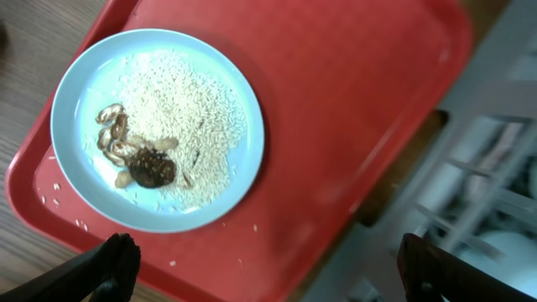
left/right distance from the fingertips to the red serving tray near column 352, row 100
8.6 centimetres right to line up with the red serving tray near column 352, row 100.
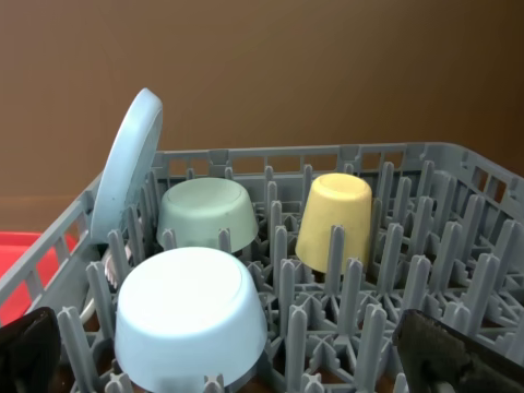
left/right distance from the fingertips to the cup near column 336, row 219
10.0 centimetres right to line up with the cup near column 336, row 219.
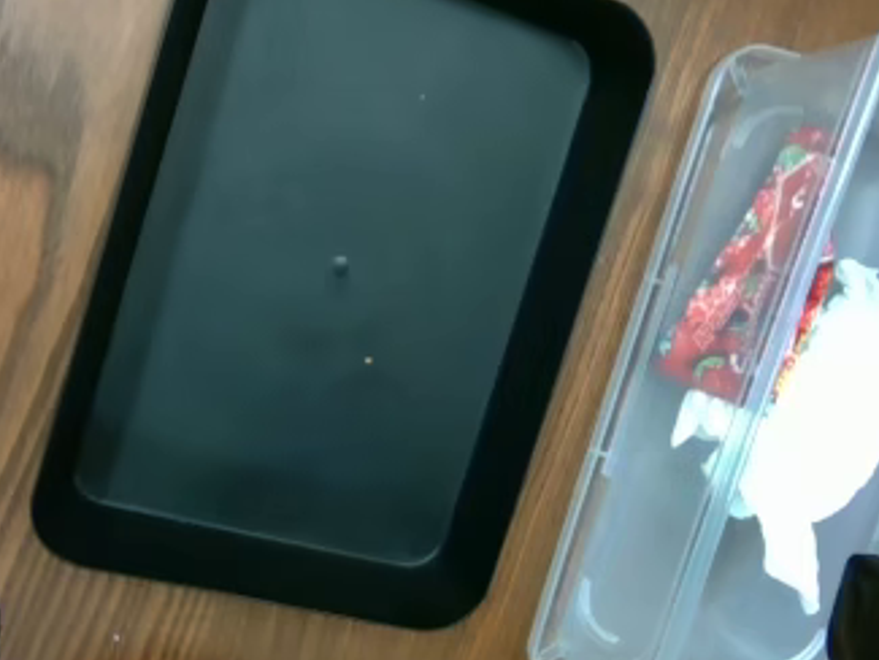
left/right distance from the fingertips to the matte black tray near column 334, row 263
3.5 centimetres left to line up with the matte black tray near column 334, row 263.
